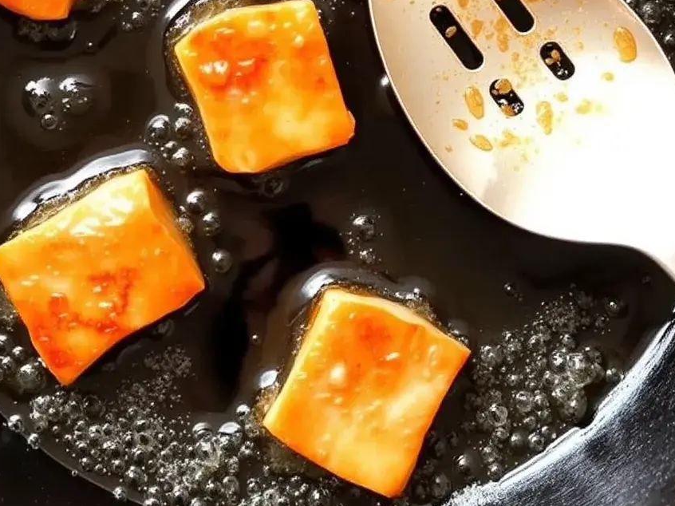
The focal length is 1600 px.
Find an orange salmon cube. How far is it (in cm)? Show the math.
Pixel: (98, 271)
Endpoints: (27, 329), (173, 212)
Apparent size = √((173 - 27)² + (329 - 212)²) = 187 px
Real size ≈ 4.0 cm
Depth = focal length × real size / apparent size = 1600 × 4.0 / 187 = 34.2 cm
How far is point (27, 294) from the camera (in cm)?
34.1
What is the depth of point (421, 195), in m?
0.359
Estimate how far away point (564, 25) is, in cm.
34.7
